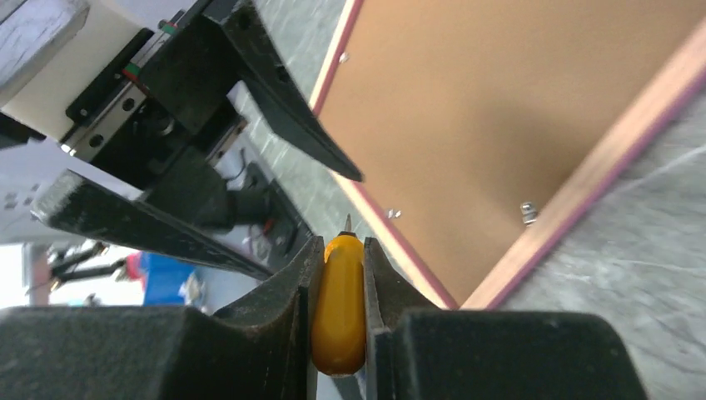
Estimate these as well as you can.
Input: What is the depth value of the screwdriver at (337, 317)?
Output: 3.8 inches
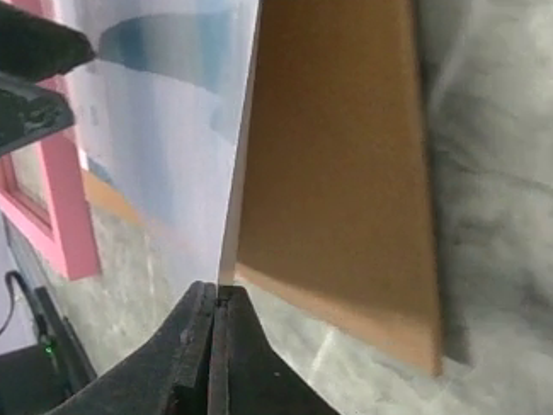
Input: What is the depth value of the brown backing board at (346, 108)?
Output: 6.5 inches
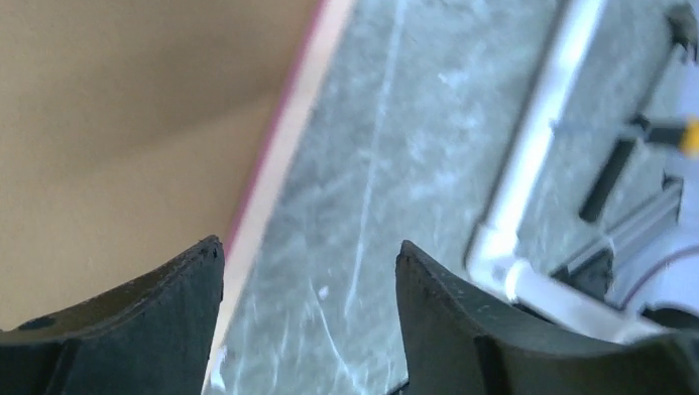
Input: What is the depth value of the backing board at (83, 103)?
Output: 7.1 inches
